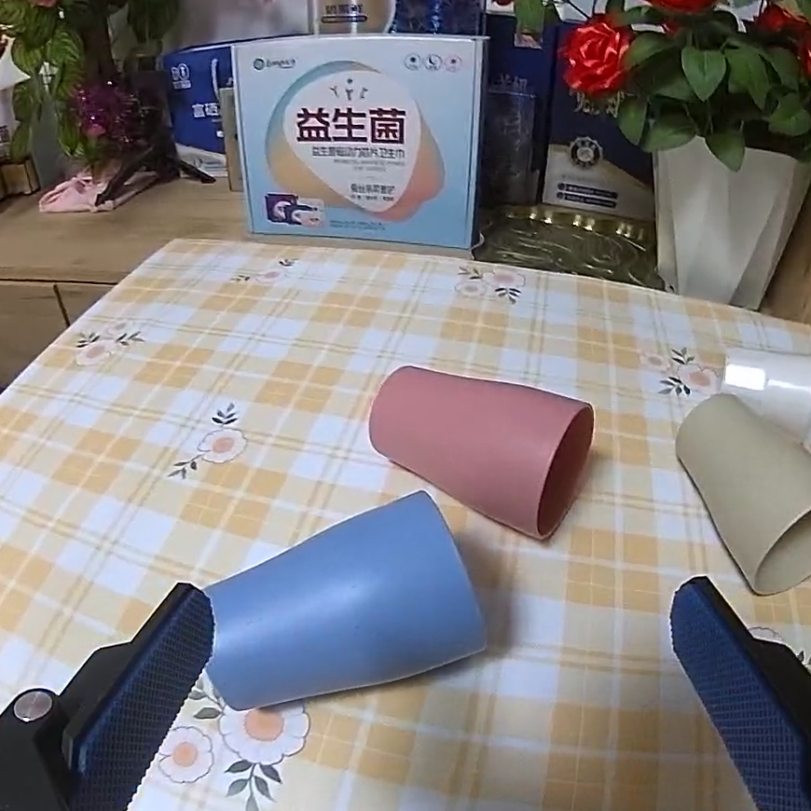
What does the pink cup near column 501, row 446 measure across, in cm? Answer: 6.1 cm
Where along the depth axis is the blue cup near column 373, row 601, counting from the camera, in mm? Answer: 195 mm
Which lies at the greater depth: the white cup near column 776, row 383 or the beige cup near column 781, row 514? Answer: the white cup
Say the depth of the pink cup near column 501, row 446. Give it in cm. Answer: 26.1 cm
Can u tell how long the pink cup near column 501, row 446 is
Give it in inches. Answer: 4.7 in
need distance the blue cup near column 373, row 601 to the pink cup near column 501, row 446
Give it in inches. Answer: 3.9 in
